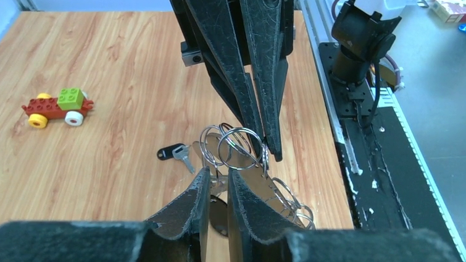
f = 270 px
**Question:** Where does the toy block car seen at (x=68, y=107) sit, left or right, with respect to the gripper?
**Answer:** Left

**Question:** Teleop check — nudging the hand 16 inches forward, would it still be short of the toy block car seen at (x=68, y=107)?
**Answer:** Nope

